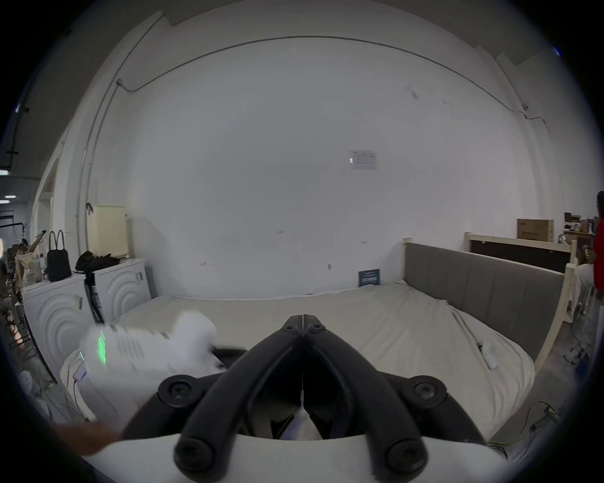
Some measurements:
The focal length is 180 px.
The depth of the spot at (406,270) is 117.9 cm.
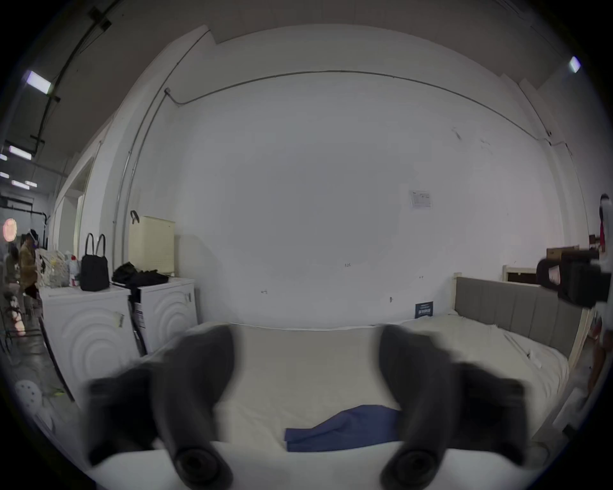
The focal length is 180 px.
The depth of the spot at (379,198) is 132.1 cm.
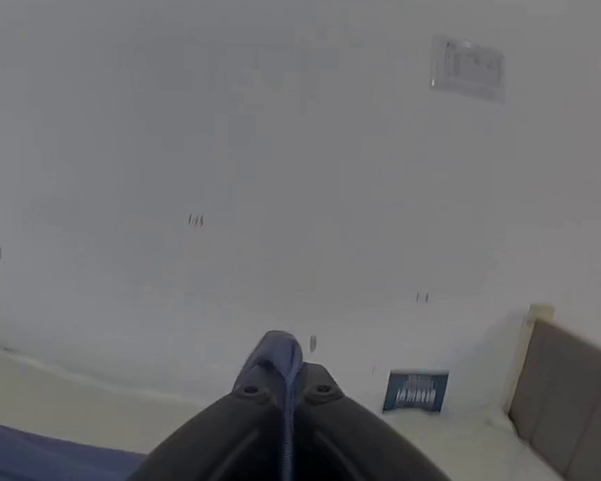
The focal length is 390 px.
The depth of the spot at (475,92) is 94.2 cm.
